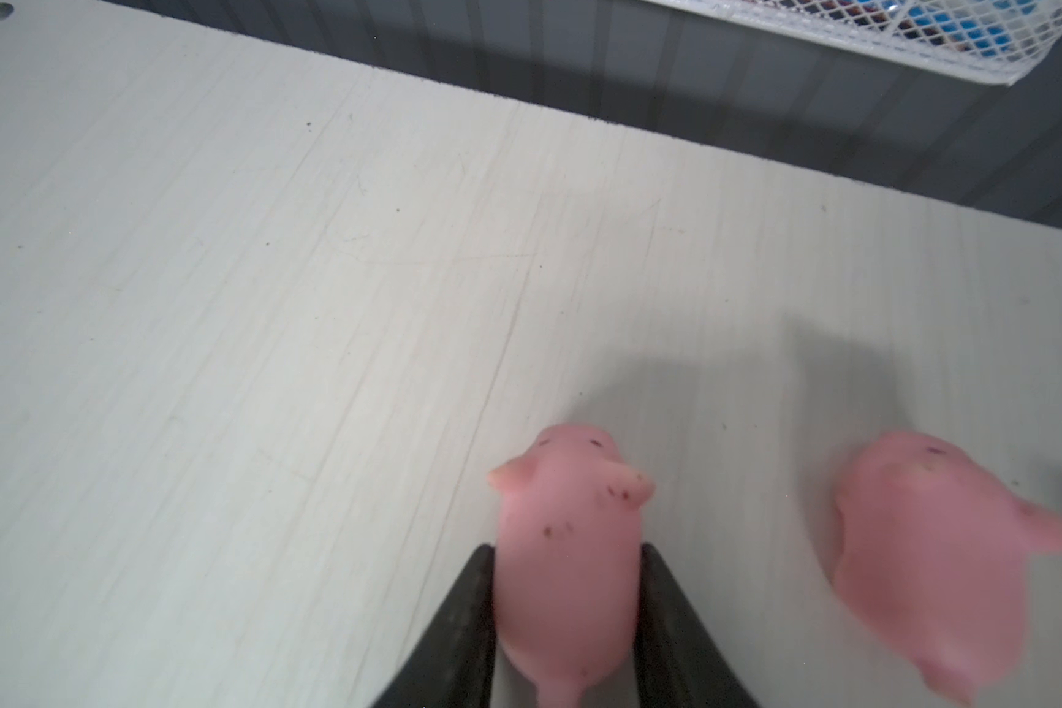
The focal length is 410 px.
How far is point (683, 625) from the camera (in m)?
0.068
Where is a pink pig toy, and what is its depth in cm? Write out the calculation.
Position in the image: (573, 494)
Opposite edges: (494, 568), (639, 563)
Span in the image = √((639 − 494)² + (568 − 563)²) = 145 px
Real span ≈ 2.8 cm
Depth = focal length × real span / span in the image = 410 × 2.8 / 145 = 7.9 cm
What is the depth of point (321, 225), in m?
0.135
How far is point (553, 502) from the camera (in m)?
0.080
